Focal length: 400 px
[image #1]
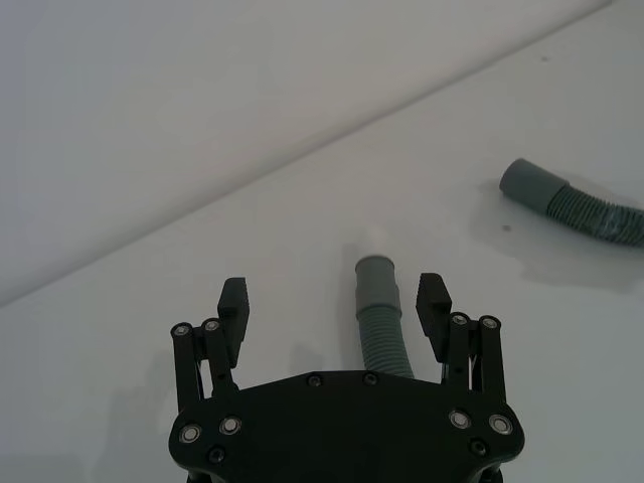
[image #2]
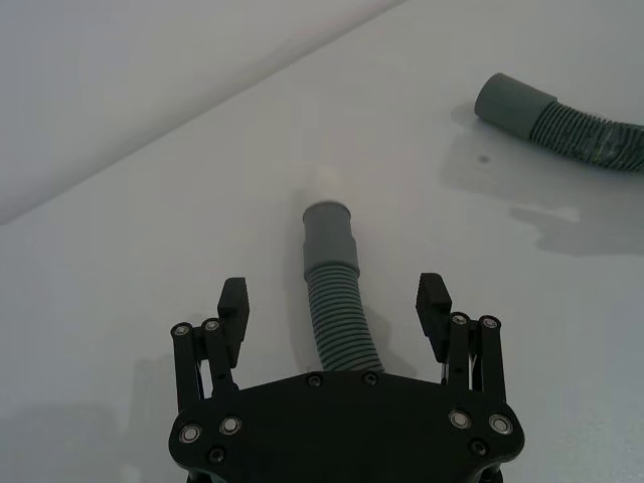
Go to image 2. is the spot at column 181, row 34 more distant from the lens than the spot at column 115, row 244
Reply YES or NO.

YES

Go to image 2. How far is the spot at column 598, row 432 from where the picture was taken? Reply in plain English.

Roughly 16.2 centimeters.

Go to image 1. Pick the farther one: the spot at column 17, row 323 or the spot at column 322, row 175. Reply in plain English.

the spot at column 322, row 175

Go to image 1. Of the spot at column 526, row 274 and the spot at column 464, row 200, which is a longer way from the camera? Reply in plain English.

Farther: the spot at column 464, row 200

